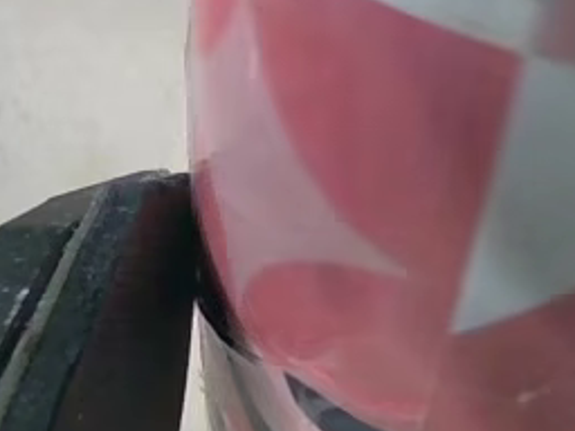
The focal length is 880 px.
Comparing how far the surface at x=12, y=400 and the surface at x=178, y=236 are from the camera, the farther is the surface at x=178, y=236.
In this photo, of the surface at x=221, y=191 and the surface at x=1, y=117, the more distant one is the surface at x=1, y=117.
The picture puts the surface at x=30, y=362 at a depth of 6.5 cm.
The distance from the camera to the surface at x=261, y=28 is 5.9 cm.
